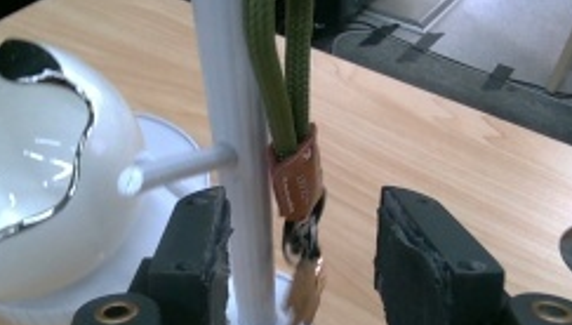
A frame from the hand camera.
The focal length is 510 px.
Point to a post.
(229, 133)
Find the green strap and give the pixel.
(267, 52)
